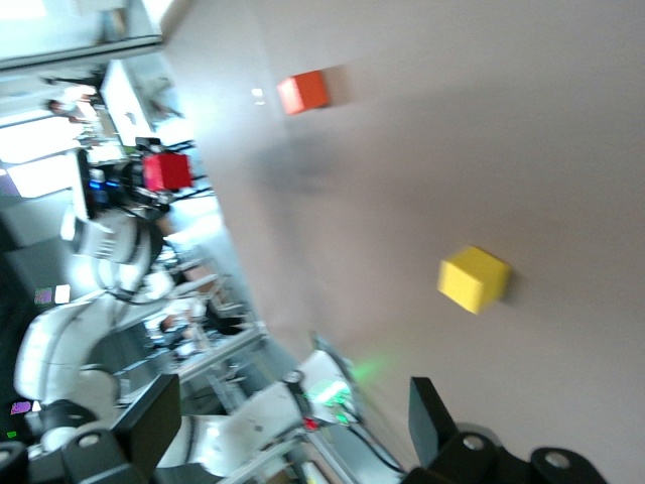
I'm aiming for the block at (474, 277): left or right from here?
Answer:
right
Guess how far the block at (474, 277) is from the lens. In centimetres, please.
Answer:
42.4 centimetres
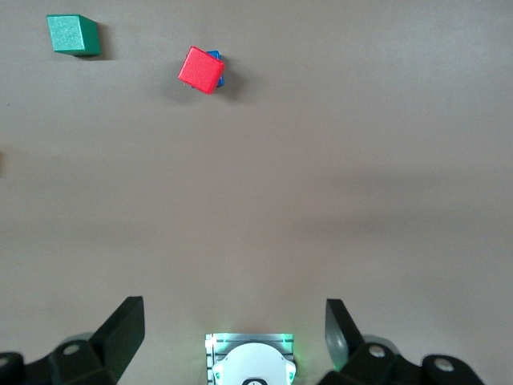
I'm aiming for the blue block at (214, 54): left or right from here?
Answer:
left
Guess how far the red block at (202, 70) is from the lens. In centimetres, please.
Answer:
42.9 centimetres
